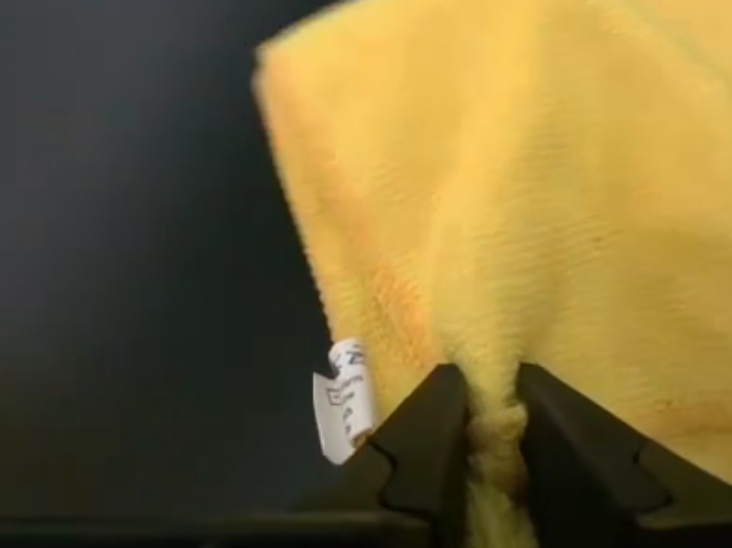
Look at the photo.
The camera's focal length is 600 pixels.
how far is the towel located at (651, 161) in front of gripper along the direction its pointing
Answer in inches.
1.0 inches.

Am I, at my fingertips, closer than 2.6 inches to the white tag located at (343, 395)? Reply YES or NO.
YES.

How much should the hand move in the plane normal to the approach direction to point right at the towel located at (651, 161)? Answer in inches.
Right by 1.3 inches and up by 1.5 inches.

